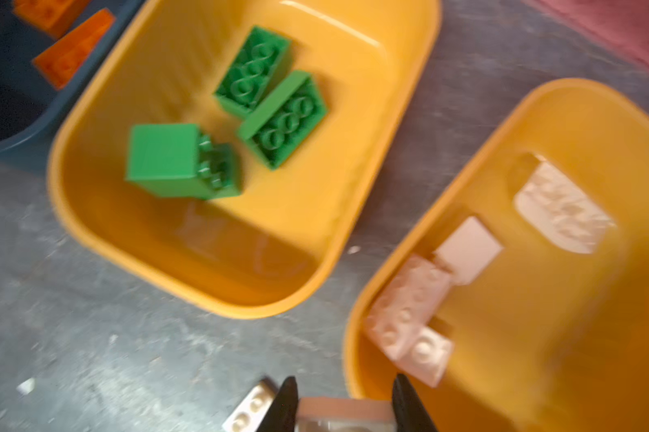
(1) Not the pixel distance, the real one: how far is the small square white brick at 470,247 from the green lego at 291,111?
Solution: 16.1 cm
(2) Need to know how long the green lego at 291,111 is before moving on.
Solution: 6.5 cm
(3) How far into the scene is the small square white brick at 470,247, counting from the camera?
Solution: 20.1 cm
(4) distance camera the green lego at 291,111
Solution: 20.1 cm
